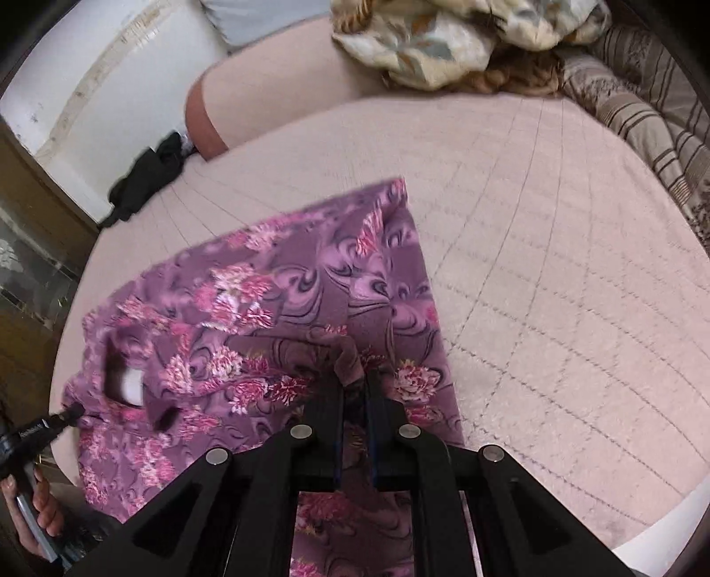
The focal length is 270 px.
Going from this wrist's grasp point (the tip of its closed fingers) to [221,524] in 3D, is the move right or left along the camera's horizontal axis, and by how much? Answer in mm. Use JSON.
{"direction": "left", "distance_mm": 34}

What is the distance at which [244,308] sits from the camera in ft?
0.598

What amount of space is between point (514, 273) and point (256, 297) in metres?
0.181

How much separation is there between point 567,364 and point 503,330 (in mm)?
49

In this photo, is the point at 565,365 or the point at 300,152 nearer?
the point at 565,365

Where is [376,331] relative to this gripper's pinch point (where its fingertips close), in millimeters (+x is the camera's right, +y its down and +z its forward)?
(14, -23, 22)

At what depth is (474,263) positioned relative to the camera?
179mm

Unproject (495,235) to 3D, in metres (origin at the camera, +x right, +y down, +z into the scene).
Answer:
(0.112, -0.056, 0.184)

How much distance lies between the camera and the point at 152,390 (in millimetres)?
179

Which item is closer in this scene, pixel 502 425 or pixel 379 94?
pixel 502 425

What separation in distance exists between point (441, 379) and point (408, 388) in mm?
18

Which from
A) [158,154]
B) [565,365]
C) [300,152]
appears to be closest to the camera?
[565,365]

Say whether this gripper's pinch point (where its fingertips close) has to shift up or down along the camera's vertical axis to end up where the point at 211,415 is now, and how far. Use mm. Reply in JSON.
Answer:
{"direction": "down", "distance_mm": 36}

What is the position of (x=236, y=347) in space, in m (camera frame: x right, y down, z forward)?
(-0.074, 0.026, 0.169)

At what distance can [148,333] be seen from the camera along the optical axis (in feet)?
0.676

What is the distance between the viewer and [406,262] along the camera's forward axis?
0.595ft

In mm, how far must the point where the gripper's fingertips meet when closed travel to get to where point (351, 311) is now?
46

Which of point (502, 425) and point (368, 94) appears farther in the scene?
point (368, 94)

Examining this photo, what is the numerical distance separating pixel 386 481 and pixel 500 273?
0.157 m

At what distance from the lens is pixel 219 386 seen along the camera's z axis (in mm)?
162

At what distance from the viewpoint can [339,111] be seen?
0.413 meters

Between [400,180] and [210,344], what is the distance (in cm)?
20.6

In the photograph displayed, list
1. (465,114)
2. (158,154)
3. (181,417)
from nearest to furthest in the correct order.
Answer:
(181,417), (465,114), (158,154)

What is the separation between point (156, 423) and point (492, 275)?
284 mm

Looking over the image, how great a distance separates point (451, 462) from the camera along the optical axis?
68 mm

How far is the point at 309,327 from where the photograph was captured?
162mm

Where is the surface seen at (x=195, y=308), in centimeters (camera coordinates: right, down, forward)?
(-12.4, 0.1, 19.7)
